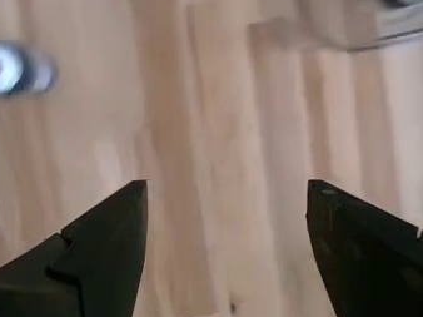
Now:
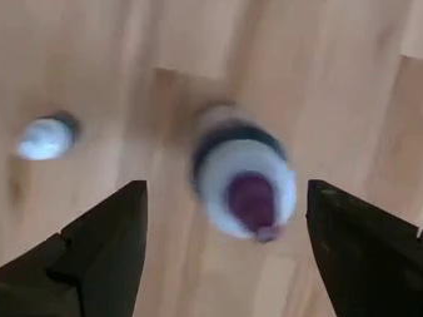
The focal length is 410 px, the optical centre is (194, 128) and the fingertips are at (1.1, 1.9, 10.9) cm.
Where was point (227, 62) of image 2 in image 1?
[20, 26]
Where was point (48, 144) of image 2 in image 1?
out of view
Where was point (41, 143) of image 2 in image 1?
out of view
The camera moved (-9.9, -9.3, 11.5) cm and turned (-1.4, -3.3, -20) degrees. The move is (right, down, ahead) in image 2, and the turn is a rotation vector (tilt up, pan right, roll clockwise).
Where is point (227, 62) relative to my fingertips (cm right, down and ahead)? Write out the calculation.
In image 1: (20, 26)
Lens distortion: small
Corrected for the turn = (20, 26) rotated by (1.4, 3.3, 20) degrees = (92, -31)
Disparity in x = 92 − 227 = -135 px
Pixels from centre = 92 − 194 = -102 px
Depth = (focal length × move right − pixels from centre × move ahead) ÷ disparity = (410 × (-9.9) − (-102) × 11.5) ÷ (-135) = (-4059 − (-1173)) ÷ (-135) = -2886 ÷ (-135) = 21.4 cm
Right of the camera = (x − centre x) × depth ÷ focal length = (227 − 194) × 21.4 ÷ 410 = 1.7 cm
Down from the camera = (y − centre y) × depth ÷ focal length = (62 − 128) × 21.4 ÷ 410 = -3.4 cm
From the fingertips = (right, down, depth) − fingertips = (1.7, -3.4, 21.4) − (1.1, 1.9, 10.9) = (0.6, -5.3, 10.5) cm
Would the fingertips close on that exact spot? no
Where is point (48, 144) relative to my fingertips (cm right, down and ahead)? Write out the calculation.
In image 1: out of view, so can't triangulate
Estimated depth ≈ 17.3 cm
Right of the camera = (x − centre x) × depth ÷ focal length = (48 − 194) × 17.3 ÷ 410 = -6.2 cm
Down from the camera = (y − centre y) × depth ÷ focal length = (144 − 128) × 17.3 ÷ 410 = 0.7 cm
From the fingertips = (right, down, depth) − fingertips = (-6.2, 0.7, 17.3) − (1.1, 1.9, 10.9) = (-7.3, -1.2, 6.4) cm
Would the fingertips close on that exact spot? no
